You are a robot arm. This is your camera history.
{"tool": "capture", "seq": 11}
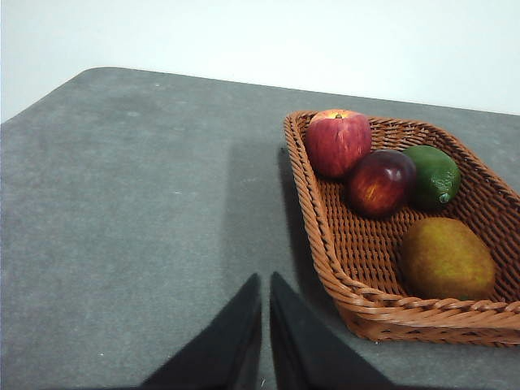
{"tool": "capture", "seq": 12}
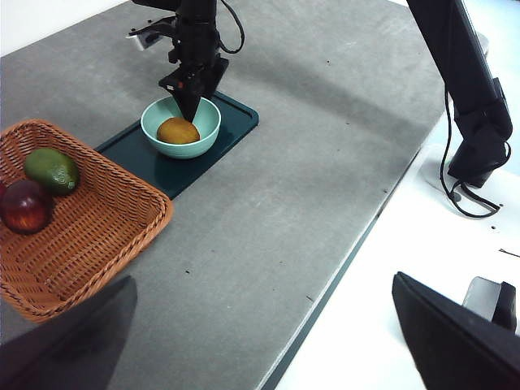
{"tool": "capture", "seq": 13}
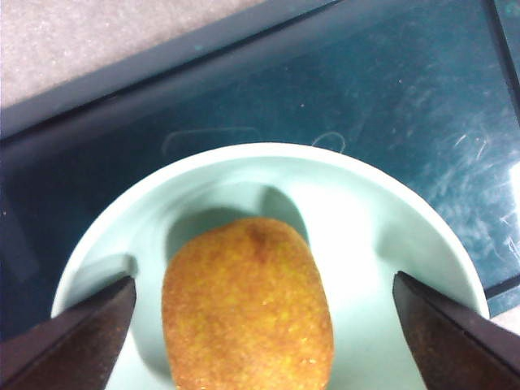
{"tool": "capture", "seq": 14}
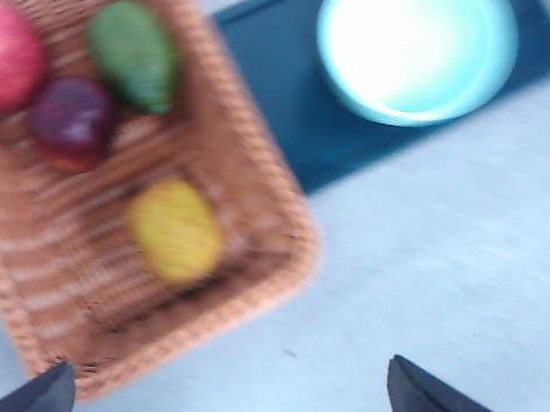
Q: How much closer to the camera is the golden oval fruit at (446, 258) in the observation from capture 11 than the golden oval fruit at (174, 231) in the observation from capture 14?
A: 7.5 centimetres
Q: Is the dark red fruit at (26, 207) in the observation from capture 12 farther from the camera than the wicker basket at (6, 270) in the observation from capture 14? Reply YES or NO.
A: YES
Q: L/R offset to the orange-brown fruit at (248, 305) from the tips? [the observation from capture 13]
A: 0.6 centimetres left
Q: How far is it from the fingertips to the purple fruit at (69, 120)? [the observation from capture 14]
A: around 26.2 centimetres
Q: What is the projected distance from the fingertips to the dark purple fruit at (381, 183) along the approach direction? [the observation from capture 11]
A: around 20.3 centimetres
